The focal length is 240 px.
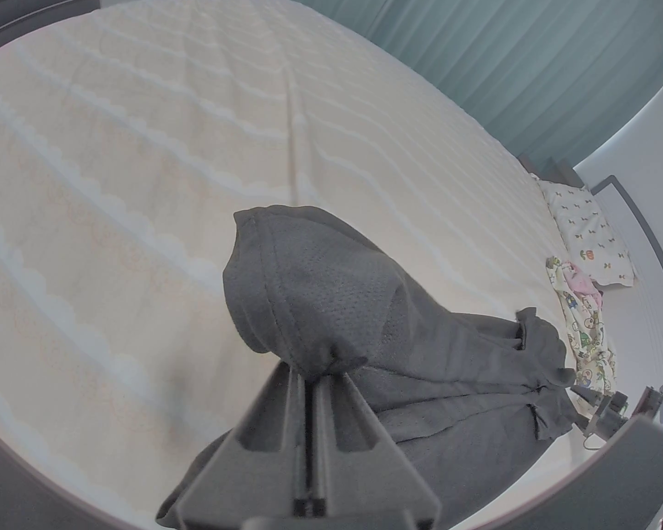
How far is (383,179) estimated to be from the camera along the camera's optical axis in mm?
291

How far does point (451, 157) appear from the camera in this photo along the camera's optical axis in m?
0.472

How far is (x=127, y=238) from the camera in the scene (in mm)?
126

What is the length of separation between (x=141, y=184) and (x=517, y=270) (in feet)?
1.896

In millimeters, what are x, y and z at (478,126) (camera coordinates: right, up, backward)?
(736, 647, -948)

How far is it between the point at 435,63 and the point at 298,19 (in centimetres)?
93.0

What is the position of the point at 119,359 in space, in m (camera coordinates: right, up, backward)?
(-0.118, -0.058, -0.101)

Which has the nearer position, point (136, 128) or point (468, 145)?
point (136, 128)

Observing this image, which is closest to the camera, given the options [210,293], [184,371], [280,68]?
[184,371]

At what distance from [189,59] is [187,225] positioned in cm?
27.8

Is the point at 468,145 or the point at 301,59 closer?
the point at 301,59

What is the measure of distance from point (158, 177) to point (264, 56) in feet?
1.048

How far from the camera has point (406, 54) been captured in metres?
1.023

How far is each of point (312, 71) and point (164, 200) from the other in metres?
0.377

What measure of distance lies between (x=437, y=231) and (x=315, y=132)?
203 mm

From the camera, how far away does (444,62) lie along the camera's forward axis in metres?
1.005

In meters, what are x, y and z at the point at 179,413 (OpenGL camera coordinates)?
(-0.082, -0.087, -0.108)

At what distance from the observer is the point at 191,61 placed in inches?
8.65

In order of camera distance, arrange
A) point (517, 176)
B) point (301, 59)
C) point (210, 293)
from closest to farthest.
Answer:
point (210, 293) < point (301, 59) < point (517, 176)

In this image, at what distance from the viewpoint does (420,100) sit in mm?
599

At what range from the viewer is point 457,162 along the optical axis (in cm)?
47.7

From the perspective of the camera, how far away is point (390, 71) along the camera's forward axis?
2.057 ft

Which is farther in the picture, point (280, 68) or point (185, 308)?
point (280, 68)
